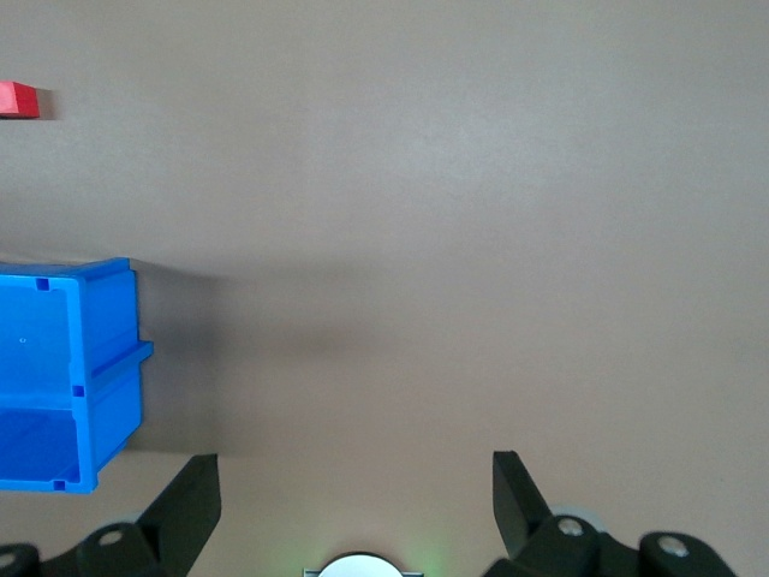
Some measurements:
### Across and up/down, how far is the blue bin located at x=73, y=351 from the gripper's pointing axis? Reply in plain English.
Aligning the claw with the blue bin located at x=73, y=351 in the gripper's own frame takes 0.313 m to the left and 0.041 m down.

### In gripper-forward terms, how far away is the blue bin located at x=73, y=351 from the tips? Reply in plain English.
For the fingertips to be even with the blue bin, the arm must advance 0.317 m.

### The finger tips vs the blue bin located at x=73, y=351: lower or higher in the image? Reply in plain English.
The finger tips are lower in the image.

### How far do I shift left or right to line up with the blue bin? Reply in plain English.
Measured sideways from the fingers, the position of the blue bin is 0.313 m to the left.

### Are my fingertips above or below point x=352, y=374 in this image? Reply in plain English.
In the image, the fingertips are below point x=352, y=374.

